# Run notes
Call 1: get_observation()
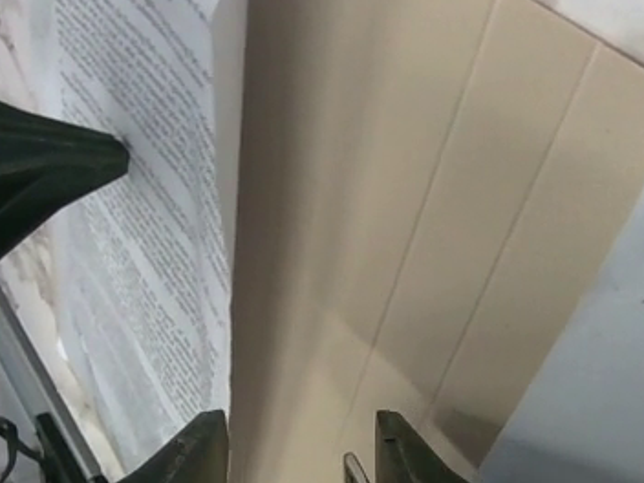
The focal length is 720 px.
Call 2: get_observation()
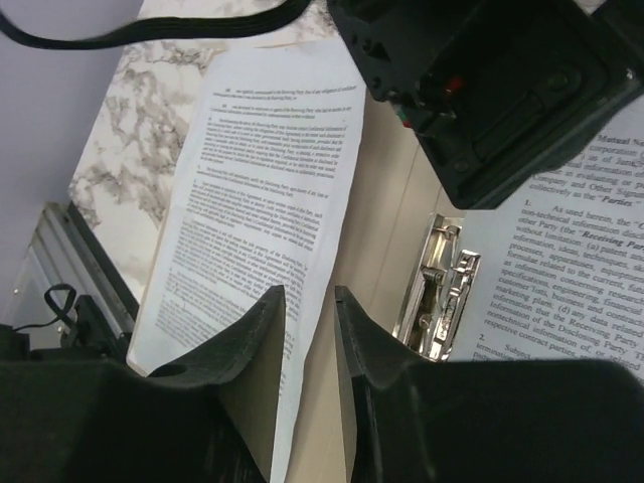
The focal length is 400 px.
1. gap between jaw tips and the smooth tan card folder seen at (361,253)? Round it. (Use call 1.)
The smooth tan card folder seen at (361,253) sits 0.04 m from the gripper's fingertips.
